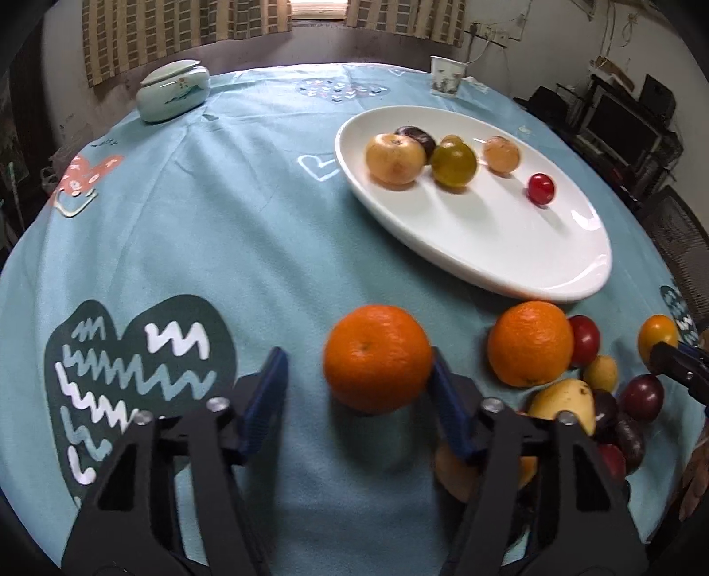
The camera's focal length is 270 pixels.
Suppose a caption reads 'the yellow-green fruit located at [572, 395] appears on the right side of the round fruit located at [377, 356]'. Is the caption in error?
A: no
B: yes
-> A
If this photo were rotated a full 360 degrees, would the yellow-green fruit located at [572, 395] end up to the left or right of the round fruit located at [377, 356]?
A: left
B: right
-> B
